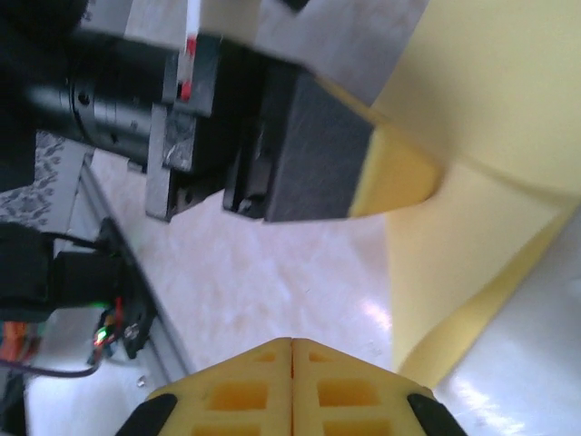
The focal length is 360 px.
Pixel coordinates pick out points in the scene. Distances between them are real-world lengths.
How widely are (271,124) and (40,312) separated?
0.33 metres

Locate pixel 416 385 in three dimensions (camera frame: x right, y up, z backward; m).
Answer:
(0.024, -0.031, -0.067)

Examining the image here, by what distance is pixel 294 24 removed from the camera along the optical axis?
0.773 ft

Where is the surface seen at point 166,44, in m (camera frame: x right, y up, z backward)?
(-0.140, 0.200, -0.398)

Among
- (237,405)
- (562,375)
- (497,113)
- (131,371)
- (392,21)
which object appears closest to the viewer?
(237,405)

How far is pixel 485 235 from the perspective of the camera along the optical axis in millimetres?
137

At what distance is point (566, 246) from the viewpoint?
0.12 meters

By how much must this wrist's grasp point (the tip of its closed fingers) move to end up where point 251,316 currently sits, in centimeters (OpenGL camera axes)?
(-2.6, -2.8, -14.4)

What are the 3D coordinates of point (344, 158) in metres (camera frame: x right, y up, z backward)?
(0.019, 0.023, -0.129)

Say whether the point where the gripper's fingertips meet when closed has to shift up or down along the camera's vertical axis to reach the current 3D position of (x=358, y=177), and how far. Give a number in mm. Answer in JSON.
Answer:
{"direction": "up", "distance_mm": 51}

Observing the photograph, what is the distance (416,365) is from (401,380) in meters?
0.09

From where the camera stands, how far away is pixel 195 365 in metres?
0.28

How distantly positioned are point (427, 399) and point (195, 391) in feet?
0.14

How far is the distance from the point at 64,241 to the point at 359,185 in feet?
1.25

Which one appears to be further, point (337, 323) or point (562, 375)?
point (337, 323)

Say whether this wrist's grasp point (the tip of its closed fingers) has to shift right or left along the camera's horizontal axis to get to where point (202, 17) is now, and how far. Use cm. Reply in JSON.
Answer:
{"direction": "left", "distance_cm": 3.0}

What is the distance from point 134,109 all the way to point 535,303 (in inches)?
6.63

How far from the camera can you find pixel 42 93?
0.15 metres

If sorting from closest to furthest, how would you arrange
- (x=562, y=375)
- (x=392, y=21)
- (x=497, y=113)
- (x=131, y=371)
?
(x=562, y=375) → (x=497, y=113) → (x=392, y=21) → (x=131, y=371)

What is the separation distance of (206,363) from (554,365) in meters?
0.23

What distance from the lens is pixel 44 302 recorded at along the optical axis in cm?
33.3

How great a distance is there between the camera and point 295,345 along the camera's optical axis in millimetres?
84

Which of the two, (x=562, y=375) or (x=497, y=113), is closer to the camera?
(x=562, y=375)

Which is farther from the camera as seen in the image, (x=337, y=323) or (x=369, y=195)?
(x=337, y=323)

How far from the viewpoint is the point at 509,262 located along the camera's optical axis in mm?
130

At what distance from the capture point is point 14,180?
17.2cm

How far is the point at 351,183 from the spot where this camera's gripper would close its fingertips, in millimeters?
66
